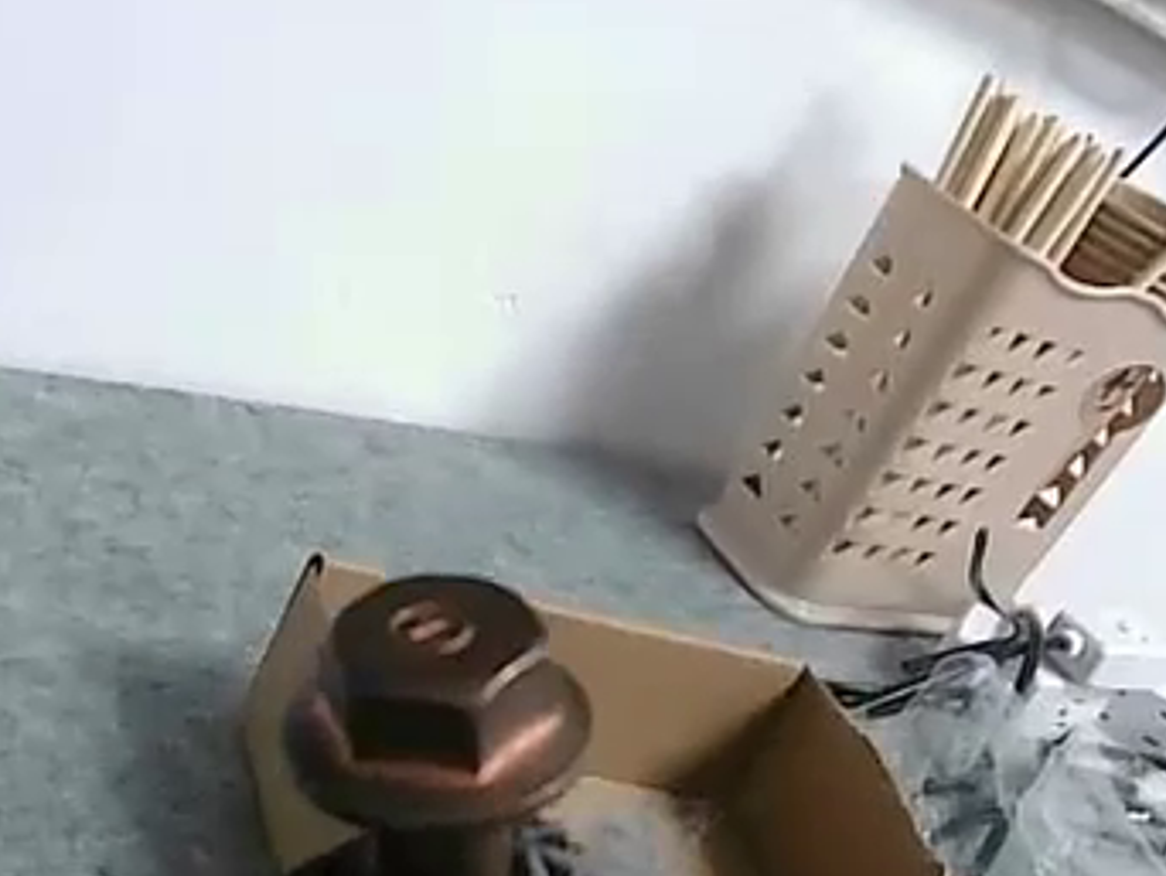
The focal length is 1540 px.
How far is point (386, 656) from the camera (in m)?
0.105
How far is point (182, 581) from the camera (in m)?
0.415
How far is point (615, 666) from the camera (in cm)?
40.4
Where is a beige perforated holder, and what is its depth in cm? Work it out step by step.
Location: (966, 390)
Opposite edges: (832, 622), (1052, 269)
Size in pixels = √((1052 − 832)² + (622 − 269)²) = 416 px
Real size ≈ 14.9 cm
Depth = focal length × real size ÷ size in pixels = 1540 × 14.9 ÷ 416 = 55.2 cm
